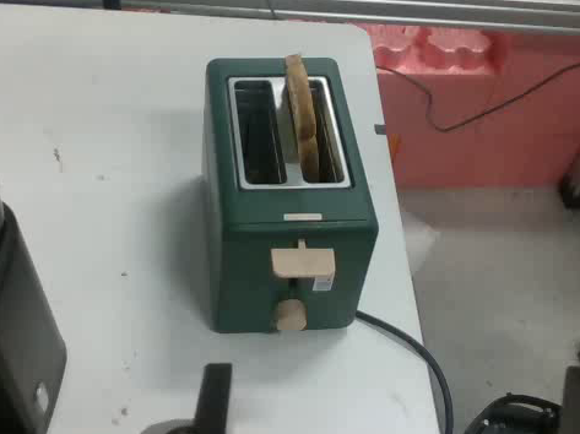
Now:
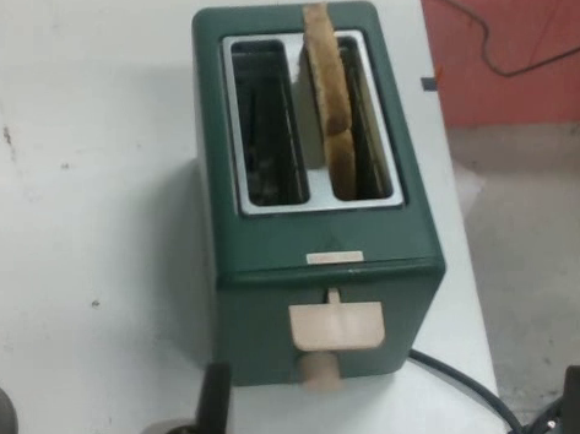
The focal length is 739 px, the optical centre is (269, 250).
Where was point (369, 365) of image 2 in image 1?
[328, 317]
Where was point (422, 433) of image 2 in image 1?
[367, 369]
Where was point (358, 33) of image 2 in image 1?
[324, 78]
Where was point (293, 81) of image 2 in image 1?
[277, 108]
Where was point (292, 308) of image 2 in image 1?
[273, 250]
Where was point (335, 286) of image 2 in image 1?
[303, 237]
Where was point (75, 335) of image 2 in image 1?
[108, 294]
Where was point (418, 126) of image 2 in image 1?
[371, 159]
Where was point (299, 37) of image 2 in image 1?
[282, 79]
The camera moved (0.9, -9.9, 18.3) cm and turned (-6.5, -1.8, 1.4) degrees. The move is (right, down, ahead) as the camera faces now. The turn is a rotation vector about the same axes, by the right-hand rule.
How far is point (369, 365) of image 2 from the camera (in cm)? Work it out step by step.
In image 1: (328, 317)
Lens distortion: small
Corrected for the turn = (328, 317) rotated by (6.5, 1.8, -1.4) degrees = (352, 231)
Parallax in y = 231 − 365 = -134 px
Pixels from centre = 231 − 250 = -19 px
Depth = (focal length × move down − pixels from centre × move ahead) / parallax = (739 × (-9.9) − (-19) × 18.3) / (-134) = (-7316.1 − (-347.7)) / (-134) = -6968.4 / (-134) = 52.0 cm
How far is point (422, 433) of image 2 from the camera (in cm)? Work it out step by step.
In image 1: (367, 369)
Lens distortion: small
Corrected for the turn = (367, 369) rotated by (6.5, 1.8, -1.4) degrees = (391, 282)
Parallax in y = 282 − 433 = -151 px
Pixels from centre = 282 − 250 = 32 px
Depth = (focal length × move down − pixels from centre × move ahead) / parallax = (739 × (-9.9) − 32 × 18.3) / (-151) = (-7316.1 − 585.6) / (-151) = -7901.7 / (-151) = 52.3 cm
